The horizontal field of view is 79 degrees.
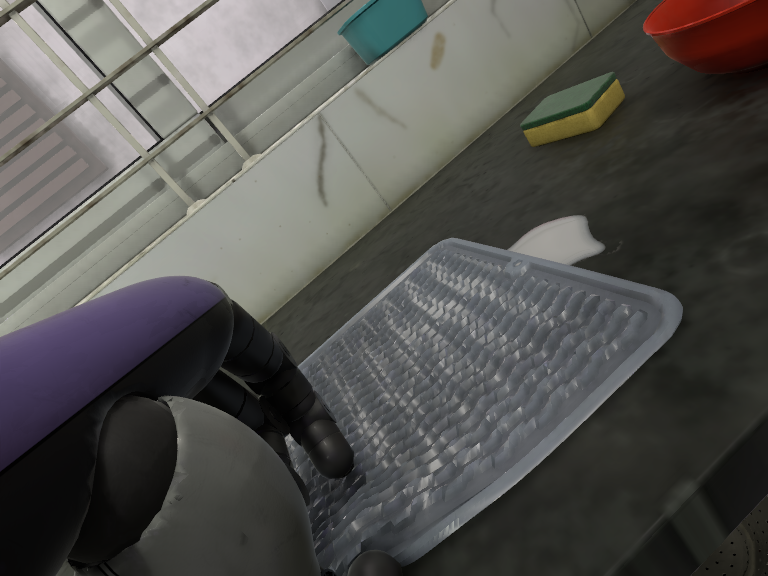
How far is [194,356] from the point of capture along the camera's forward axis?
157 millimetres

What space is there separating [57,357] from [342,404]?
288 mm

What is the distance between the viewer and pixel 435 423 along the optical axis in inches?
11.58

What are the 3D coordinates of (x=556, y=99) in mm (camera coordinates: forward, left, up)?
(543, -200, 219)

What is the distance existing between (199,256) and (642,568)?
2.011 ft

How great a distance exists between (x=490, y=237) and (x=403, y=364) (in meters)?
0.16

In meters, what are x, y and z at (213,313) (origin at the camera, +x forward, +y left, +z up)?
(0.180, 0.066, -0.010)

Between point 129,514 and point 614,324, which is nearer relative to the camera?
point 129,514

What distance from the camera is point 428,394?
0.32m

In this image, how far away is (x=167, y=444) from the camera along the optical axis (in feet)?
0.38

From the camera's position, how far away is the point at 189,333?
6.22 inches

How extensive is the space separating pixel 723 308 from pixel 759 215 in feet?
0.24

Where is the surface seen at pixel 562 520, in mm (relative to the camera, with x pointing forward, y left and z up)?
(204, -78, -102)

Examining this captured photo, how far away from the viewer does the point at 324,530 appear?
270 millimetres

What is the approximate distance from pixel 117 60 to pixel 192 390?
2.298ft

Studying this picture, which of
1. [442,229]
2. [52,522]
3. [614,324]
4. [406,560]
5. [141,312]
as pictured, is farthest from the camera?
[442,229]

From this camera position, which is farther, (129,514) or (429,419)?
(429,419)

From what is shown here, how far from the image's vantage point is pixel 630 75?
0.55 metres

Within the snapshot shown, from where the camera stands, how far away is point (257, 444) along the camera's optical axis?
135mm

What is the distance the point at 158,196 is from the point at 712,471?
76.2 cm

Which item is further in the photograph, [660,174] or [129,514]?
[660,174]

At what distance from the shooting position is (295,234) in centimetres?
69.1

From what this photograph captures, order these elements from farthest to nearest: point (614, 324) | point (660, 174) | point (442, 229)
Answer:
point (442, 229)
point (660, 174)
point (614, 324)
